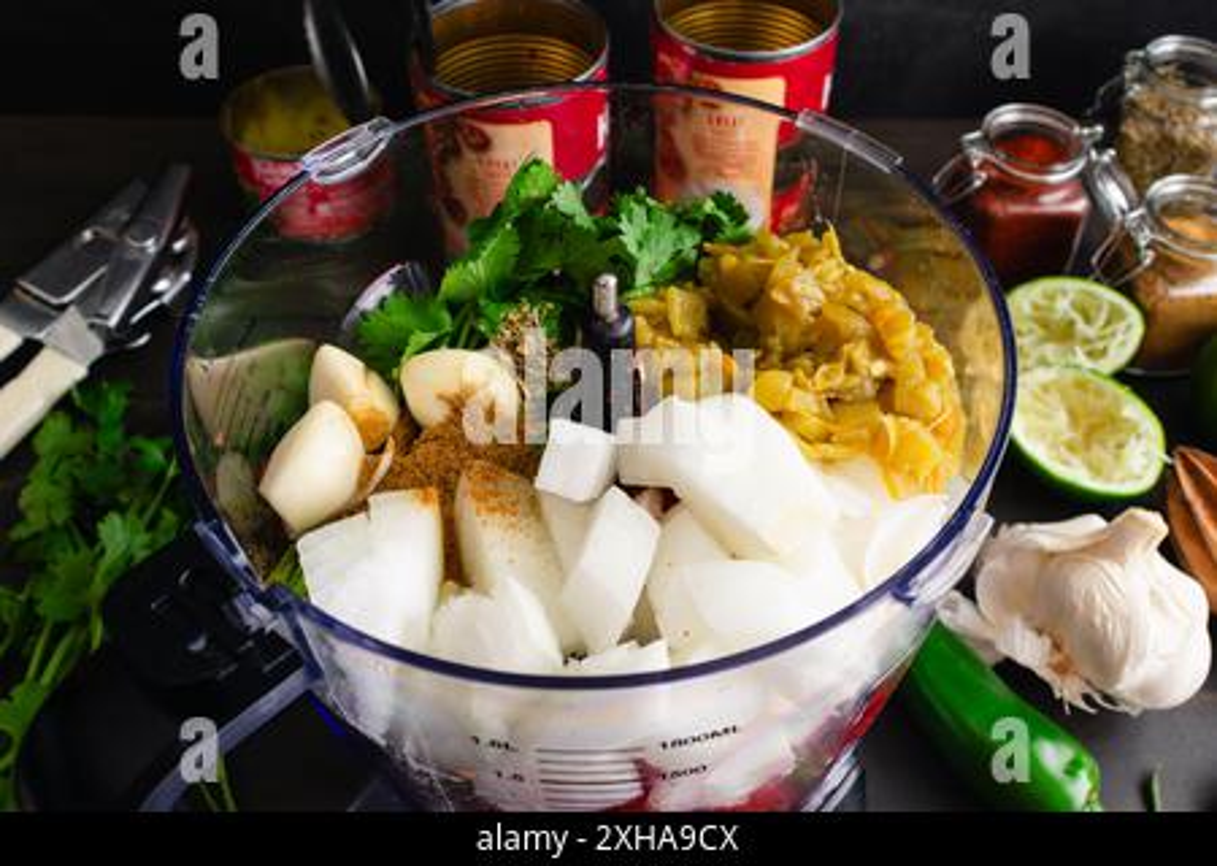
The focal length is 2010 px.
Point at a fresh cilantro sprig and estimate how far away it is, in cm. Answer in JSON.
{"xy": [547, 261], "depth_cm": 53.1}
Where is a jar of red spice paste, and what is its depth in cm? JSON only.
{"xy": [1023, 188], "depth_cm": 63.5}
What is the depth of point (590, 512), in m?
0.473
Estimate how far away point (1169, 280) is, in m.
0.625
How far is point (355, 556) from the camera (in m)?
0.466
